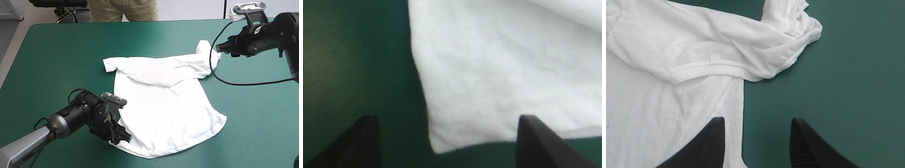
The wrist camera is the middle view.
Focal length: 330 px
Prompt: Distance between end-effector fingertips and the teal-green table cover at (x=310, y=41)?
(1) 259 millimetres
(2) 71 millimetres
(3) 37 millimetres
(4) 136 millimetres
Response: 2

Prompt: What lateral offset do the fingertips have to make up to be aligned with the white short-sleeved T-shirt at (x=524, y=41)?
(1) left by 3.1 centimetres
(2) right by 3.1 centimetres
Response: 2

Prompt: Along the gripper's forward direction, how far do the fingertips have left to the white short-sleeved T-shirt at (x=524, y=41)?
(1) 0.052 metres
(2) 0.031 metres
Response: 2

